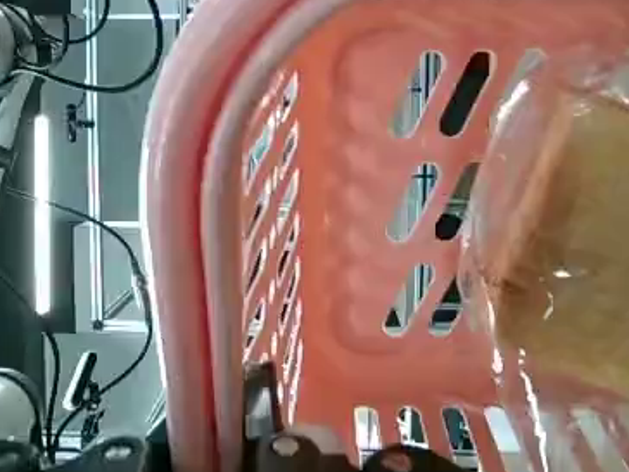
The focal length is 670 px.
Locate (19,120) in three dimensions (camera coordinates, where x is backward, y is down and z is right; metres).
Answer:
(-0.678, -0.121, -0.309)

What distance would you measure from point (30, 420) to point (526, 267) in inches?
24.30

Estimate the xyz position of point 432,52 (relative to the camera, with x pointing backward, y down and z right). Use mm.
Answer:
(-232, -65, 41)

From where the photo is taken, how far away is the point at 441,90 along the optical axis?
0.780 ft

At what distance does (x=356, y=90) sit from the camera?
23.8 cm

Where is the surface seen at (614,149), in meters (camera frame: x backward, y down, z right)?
(-0.222, -0.029, 0.098)

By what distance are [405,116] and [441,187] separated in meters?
0.030

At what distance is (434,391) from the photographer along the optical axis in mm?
268

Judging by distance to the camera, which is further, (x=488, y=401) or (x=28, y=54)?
(x=28, y=54)

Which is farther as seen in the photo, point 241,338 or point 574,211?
point 574,211

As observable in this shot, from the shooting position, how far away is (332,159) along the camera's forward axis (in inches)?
9.70

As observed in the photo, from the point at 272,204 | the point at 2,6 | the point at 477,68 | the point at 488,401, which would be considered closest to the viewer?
the point at 272,204

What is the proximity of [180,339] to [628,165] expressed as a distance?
176mm

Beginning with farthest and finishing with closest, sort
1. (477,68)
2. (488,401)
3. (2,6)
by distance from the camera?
(2,6) > (488,401) > (477,68)

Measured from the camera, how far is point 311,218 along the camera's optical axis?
9.95 inches

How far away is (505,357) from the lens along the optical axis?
0.264 metres

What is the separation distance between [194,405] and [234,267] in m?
0.024

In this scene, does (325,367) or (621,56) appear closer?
(621,56)

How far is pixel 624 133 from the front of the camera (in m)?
0.221

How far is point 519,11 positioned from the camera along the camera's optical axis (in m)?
0.225

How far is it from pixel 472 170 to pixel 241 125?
169 mm

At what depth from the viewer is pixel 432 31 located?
0.229 meters

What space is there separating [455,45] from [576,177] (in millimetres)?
60
